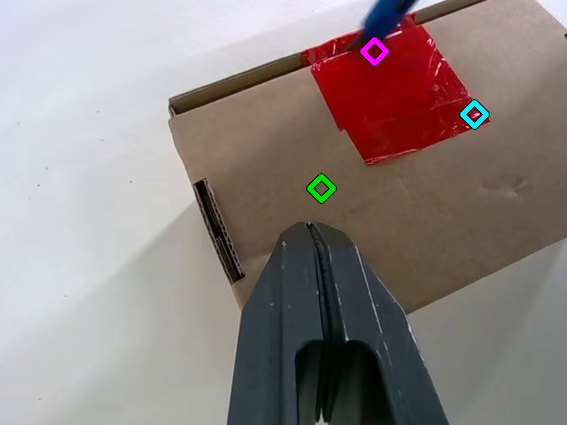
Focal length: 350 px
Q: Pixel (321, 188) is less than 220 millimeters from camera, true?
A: yes
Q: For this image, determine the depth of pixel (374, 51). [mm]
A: 120
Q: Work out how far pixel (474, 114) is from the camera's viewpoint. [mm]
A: 113
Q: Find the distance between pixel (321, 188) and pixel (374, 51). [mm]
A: 55
